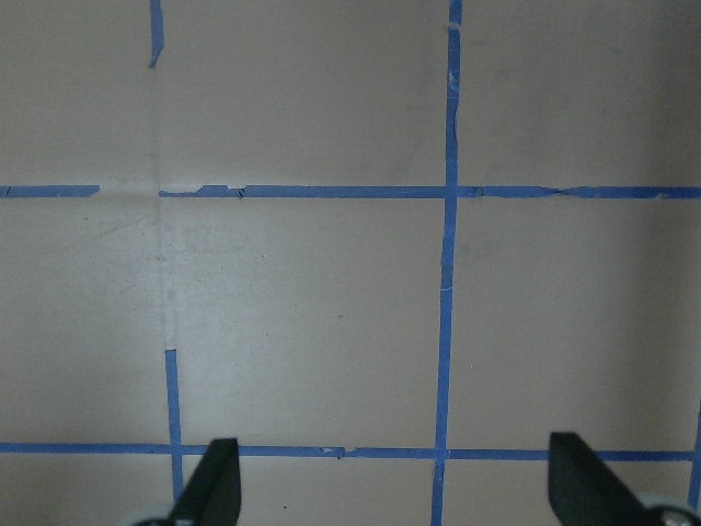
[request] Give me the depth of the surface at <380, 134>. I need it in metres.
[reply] 0.428 metres
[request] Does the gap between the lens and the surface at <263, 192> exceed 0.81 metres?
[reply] nope
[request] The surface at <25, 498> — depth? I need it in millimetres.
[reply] 488 millimetres
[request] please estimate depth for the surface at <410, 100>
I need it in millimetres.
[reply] 423 millimetres
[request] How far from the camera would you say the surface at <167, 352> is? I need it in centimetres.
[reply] 46.2 centimetres
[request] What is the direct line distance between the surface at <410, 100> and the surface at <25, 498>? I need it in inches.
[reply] 20.4 inches
